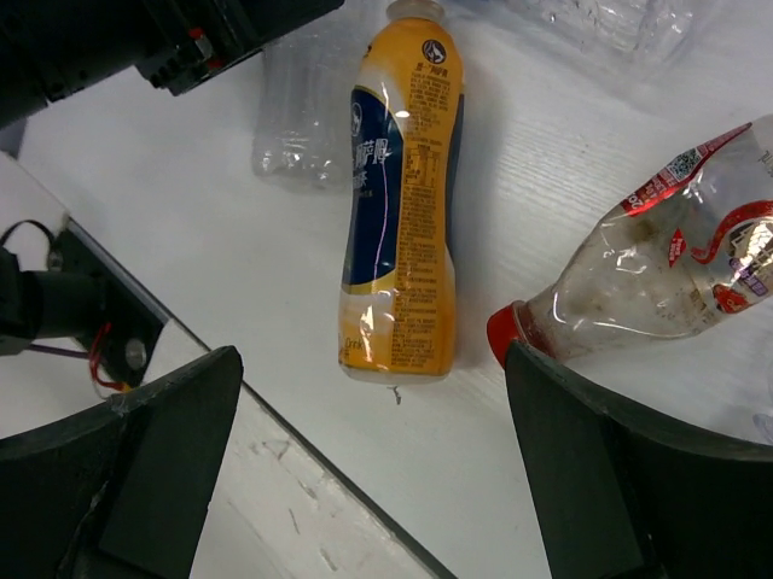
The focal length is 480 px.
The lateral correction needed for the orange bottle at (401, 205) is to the right.
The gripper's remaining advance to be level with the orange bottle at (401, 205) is 10.7 centimeters.
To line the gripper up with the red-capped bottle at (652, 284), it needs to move 11.4 centimeters to the right.
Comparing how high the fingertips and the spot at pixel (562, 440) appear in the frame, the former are higher.
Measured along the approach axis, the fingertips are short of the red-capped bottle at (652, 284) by 4.6 centimeters.
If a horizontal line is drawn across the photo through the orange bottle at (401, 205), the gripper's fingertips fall below it.
